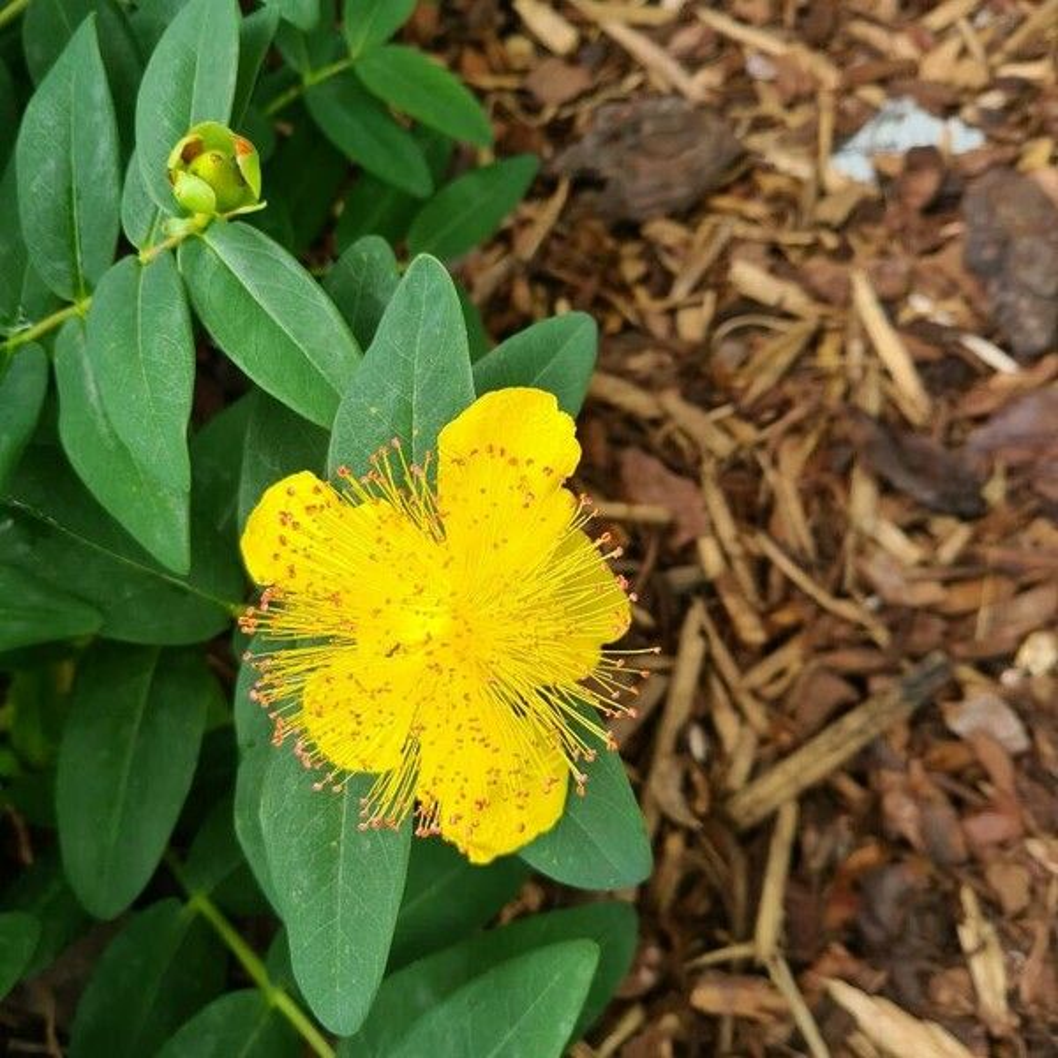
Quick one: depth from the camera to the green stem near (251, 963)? The camera is 16.2 in from the green stem near (251, 963).
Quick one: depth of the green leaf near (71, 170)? The camera is 14.4 in from the green leaf near (71, 170).
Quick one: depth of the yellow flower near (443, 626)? The camera is 14.4 in from the yellow flower near (443, 626).
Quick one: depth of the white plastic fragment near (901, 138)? The camera is 20.6 in from the white plastic fragment near (901, 138).
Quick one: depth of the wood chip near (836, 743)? The camera is 18.8 in from the wood chip near (836, 743).
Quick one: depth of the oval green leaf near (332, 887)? The camera is 13.9 in from the oval green leaf near (332, 887).
